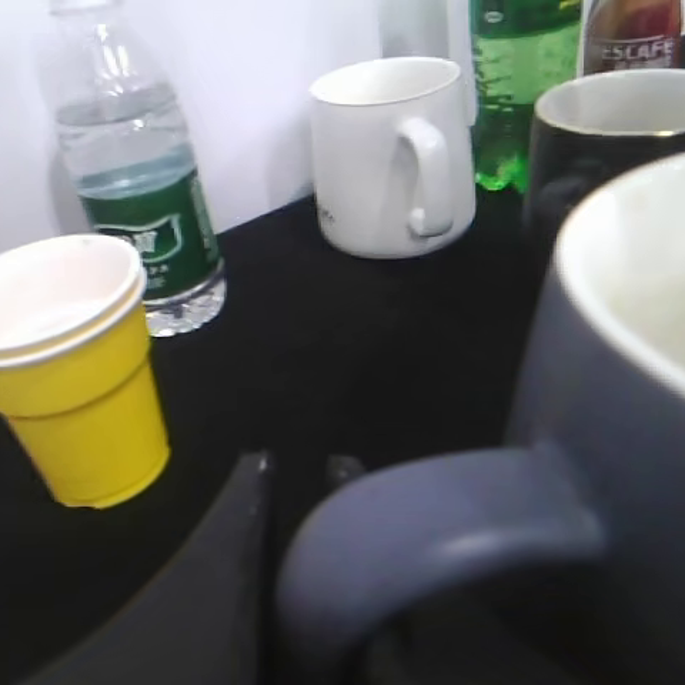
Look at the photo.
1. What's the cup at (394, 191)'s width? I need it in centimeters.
roughly 8.3 cm
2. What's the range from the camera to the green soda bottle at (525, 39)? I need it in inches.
roughly 15.3 in
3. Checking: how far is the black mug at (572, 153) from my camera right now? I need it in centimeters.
roughly 27.6 cm
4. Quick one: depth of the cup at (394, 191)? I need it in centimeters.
roughly 36.5 cm
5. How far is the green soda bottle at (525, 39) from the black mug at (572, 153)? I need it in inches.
roughly 5.8 in
